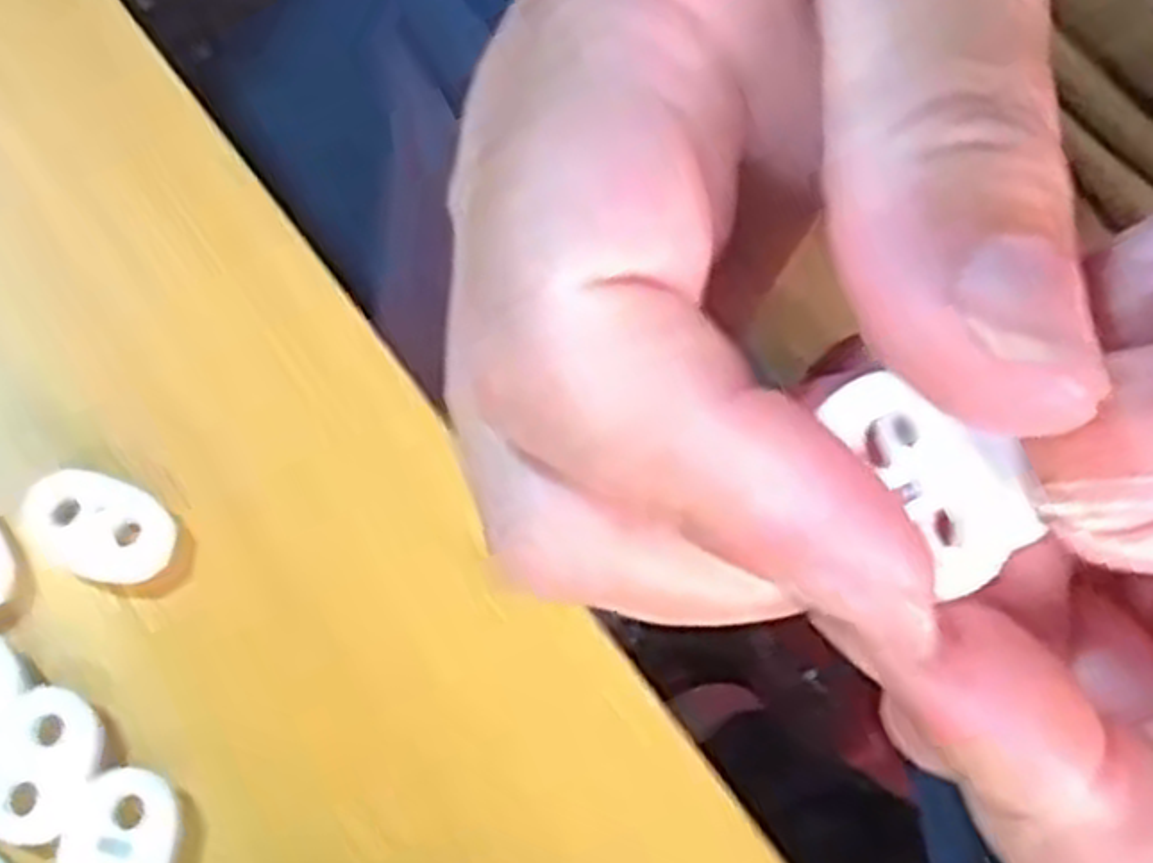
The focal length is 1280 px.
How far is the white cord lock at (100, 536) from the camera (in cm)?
19.5
